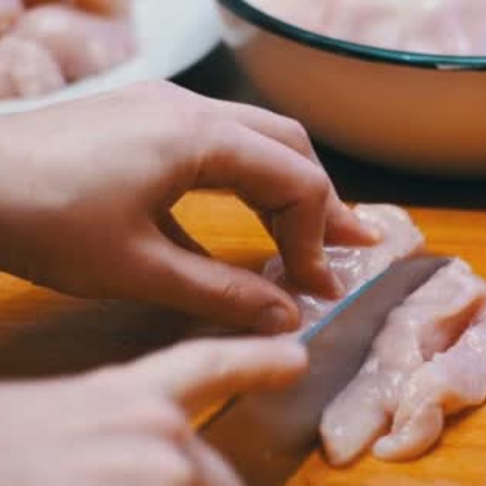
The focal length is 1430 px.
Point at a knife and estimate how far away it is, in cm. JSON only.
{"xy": [299, 405], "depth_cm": 52.5}
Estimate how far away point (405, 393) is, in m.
0.539
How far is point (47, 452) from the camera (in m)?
0.384
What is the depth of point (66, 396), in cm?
39.8
